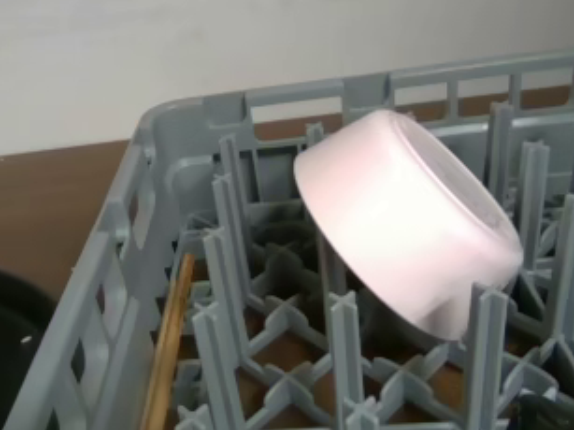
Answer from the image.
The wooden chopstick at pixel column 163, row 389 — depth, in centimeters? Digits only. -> 29.2
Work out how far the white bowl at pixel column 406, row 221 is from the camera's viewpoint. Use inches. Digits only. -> 10.4
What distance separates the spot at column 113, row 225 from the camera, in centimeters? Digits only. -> 29.7
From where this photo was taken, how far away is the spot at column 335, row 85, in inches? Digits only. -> 16.2
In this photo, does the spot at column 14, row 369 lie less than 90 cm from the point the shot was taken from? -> Yes
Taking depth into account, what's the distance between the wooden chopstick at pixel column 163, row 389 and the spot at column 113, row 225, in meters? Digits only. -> 0.085
